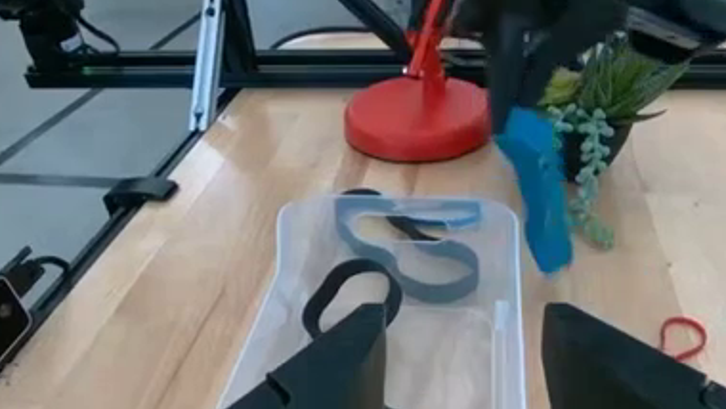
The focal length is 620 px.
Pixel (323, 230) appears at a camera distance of 44.7 cm.
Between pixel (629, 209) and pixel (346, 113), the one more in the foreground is pixel (629, 209).
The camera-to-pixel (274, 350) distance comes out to 38.0 cm.
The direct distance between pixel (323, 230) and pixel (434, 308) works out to 10.1 cm.
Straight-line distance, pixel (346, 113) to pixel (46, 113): 260.9 cm.
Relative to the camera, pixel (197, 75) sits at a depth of 67.2 cm.
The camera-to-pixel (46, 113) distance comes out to 280.2 cm.
